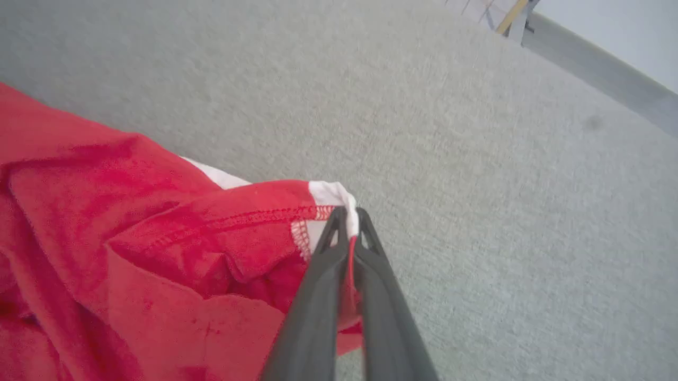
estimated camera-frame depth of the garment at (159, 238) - 112 mm
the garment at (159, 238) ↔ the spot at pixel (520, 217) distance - 203 mm
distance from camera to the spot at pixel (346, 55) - 192 mm
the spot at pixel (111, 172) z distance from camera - 126 mm
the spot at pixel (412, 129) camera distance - 177 mm
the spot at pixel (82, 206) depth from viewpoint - 121 mm
